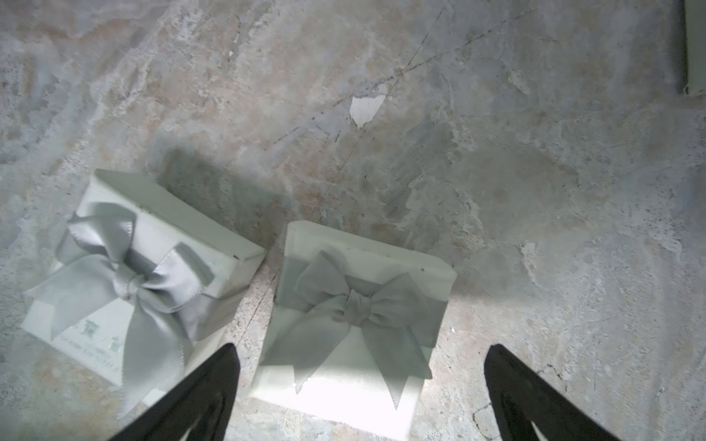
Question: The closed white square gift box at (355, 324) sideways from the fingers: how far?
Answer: Left: 0.2 centimetres.

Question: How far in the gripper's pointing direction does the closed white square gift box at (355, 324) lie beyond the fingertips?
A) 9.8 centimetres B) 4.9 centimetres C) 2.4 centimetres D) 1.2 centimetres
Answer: D)

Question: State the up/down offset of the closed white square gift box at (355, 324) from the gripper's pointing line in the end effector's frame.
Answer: Up: 0.4 centimetres.

